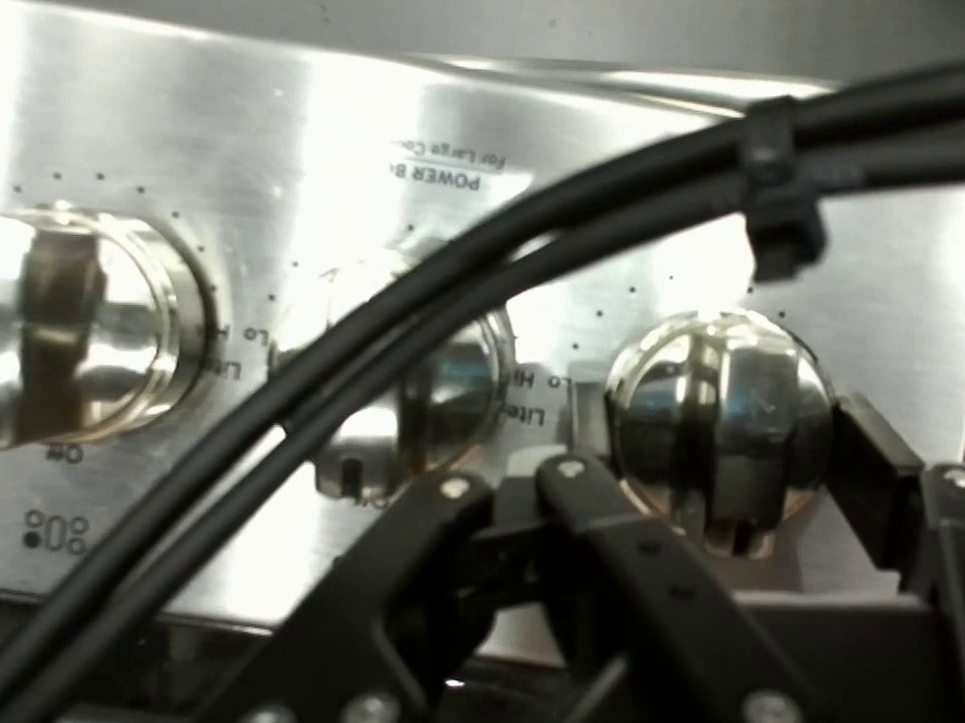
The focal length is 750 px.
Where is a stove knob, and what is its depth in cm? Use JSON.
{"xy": [722, 422], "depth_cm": 14.4}
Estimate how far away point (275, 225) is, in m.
0.172
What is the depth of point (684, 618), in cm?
8.6
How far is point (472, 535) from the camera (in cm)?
11.0
